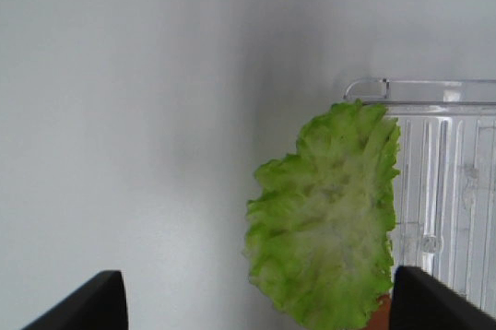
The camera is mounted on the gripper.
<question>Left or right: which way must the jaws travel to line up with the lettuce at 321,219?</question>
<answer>Right</answer>
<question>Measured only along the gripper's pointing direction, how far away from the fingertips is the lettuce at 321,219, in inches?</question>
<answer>3.5 inches</answer>
